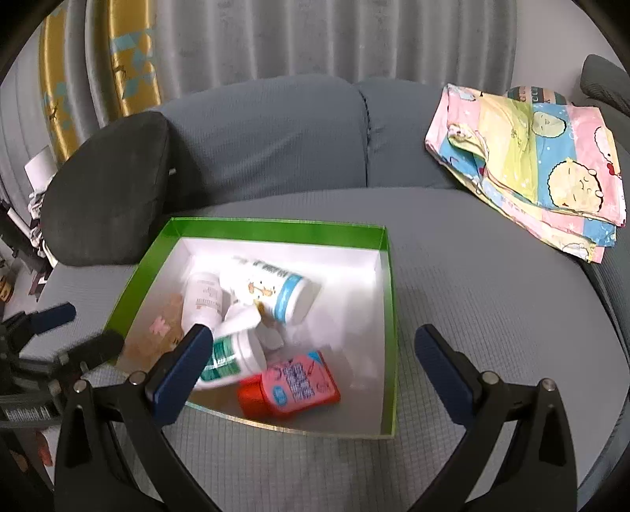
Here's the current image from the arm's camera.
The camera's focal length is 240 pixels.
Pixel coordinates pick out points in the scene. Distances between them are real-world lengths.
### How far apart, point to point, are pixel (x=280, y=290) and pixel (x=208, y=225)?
Looks like 125mm.

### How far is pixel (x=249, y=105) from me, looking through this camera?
I'd estimate 390mm.

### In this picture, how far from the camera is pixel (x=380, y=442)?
Approximately 163mm.

